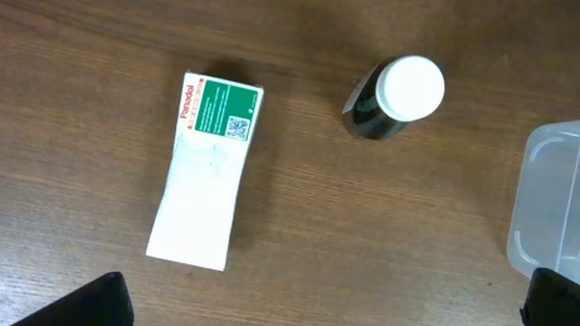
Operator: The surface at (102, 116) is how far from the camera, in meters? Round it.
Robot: 0.30m
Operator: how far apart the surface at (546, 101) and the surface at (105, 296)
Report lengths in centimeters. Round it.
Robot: 32cm
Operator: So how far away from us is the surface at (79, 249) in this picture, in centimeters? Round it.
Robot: 30cm
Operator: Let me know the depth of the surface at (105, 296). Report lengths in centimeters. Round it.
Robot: 9cm
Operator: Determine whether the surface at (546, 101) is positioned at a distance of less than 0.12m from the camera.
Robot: no
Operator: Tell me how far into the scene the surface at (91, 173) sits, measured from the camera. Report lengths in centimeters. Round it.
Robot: 30cm
